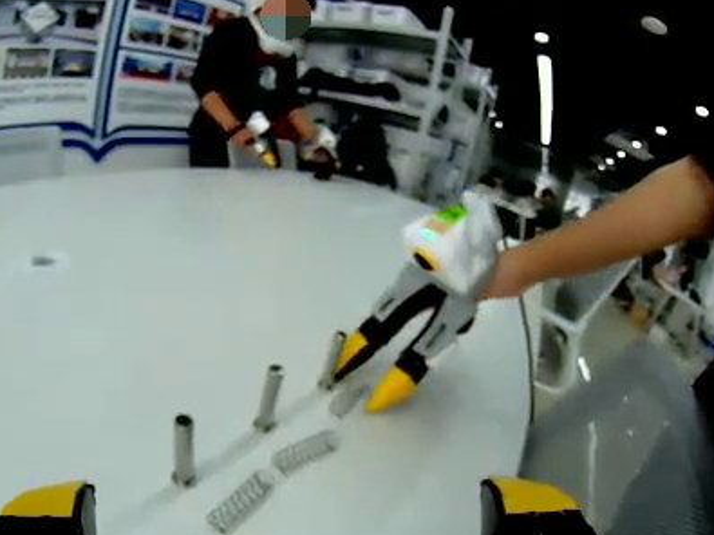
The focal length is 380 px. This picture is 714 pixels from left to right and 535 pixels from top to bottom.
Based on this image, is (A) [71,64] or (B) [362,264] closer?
(B) [362,264]

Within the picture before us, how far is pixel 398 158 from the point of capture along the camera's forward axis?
9.440ft

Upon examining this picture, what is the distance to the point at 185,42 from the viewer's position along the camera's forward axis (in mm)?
2037

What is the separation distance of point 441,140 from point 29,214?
2973 mm

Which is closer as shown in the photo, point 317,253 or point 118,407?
point 118,407

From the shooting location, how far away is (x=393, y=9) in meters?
2.283

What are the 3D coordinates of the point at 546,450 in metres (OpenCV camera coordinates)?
(0.197, 0.171, 0.317)

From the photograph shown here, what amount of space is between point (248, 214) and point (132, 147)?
5.881 feet

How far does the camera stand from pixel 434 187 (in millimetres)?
3415

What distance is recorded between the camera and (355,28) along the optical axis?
2.312 m

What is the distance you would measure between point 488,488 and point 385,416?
245mm

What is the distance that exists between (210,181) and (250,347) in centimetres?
85.4

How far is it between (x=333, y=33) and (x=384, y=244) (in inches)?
96.78

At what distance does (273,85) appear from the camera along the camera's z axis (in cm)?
139.4

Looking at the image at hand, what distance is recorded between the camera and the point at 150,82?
6.434 feet

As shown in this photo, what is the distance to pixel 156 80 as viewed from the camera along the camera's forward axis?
1.988 m

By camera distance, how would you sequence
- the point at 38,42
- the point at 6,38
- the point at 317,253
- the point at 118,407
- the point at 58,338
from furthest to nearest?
the point at 38,42
the point at 6,38
the point at 317,253
the point at 58,338
the point at 118,407

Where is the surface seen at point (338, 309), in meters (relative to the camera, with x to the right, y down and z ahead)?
(-0.024, 0.056, 0.505)

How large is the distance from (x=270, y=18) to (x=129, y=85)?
1208mm

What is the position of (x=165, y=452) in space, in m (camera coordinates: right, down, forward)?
(-0.128, 0.127, 0.217)

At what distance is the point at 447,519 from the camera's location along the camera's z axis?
235mm

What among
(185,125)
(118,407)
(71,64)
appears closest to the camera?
(118,407)

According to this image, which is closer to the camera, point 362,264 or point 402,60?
point 362,264
